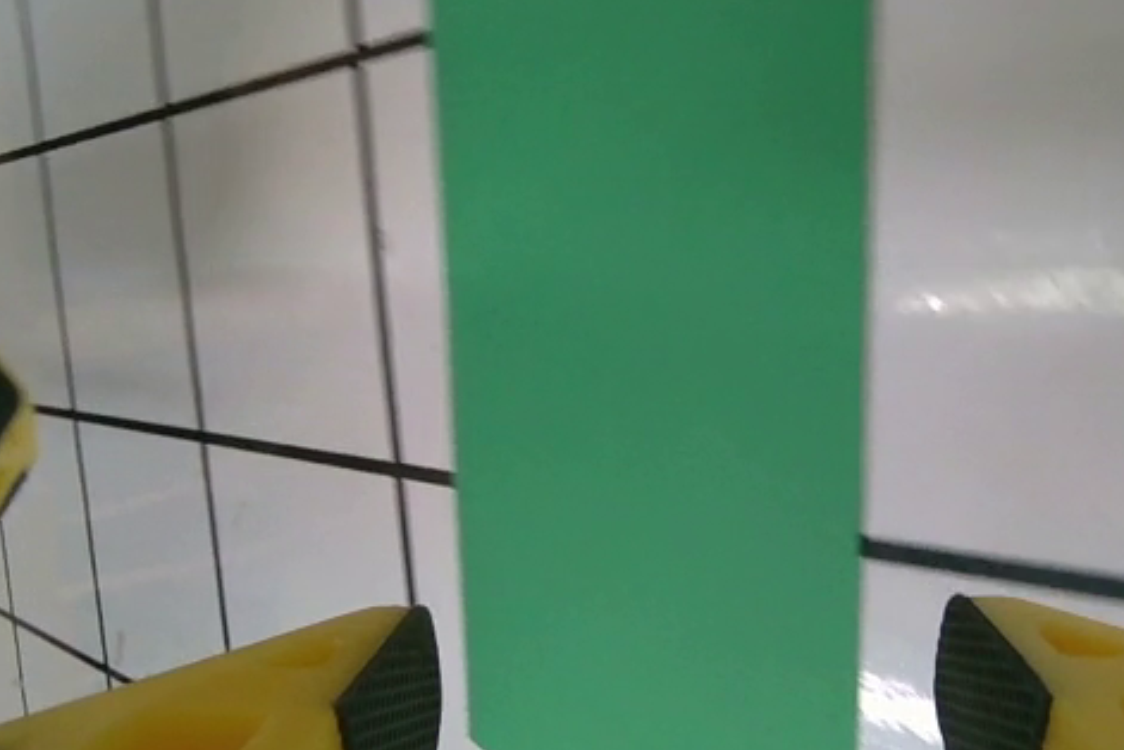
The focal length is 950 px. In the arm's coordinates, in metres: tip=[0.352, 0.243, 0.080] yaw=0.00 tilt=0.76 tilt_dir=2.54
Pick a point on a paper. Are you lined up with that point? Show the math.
Paper: at (657, 314)
Spot straight below the gripper: (952, 497)
Offset right in the picture ≈ -0.056 m
Offset up in the picture ≈ 0.026 m
Picture right, in the arm's axes = (cos(yaw), sin(yaw)) = (cos(0.00), sin(0.00)) = (1.000, 0.000)
Picture up, in the arm's axes = (-sin(yaw), cos(yaw)) = (0.000, 1.000)
Move = offset right · picture right + offset up · picture up = -0.056 · (1.000, 0.000) + 0.026 · (0.000, 1.000) = (-0.056, 0.026) m
Target = tip + move = (0.352, 0.243) + (-0.056, 0.026) = (0.296, 0.269) m
Length of the move = √((-0.056)² + 0.026²) = 0.062 m
Lined up (within 0.02 m)? 0.062 ≥ 0.02, so no
